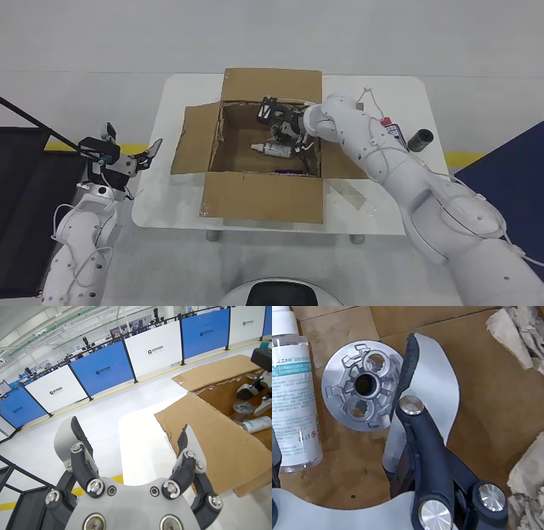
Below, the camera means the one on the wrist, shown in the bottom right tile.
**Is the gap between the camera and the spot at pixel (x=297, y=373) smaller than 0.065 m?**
No

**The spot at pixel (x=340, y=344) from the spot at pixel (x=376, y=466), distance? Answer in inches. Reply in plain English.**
Between the spot at pixel (x=340, y=344) and the spot at pixel (x=376, y=466), the distance is 4.2 in.

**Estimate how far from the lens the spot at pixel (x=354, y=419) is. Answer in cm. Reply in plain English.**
The depth of the spot at pixel (x=354, y=419) is 15.7 cm.

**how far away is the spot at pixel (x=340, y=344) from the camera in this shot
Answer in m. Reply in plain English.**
Seen from the camera, the spot at pixel (x=340, y=344) lies at a depth of 0.192 m.

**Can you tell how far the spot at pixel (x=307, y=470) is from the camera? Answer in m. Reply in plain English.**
The depth of the spot at pixel (x=307, y=470) is 0.210 m.

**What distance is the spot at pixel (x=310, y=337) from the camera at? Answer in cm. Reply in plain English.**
From the lens, the spot at pixel (x=310, y=337) is about 18.4 cm away.

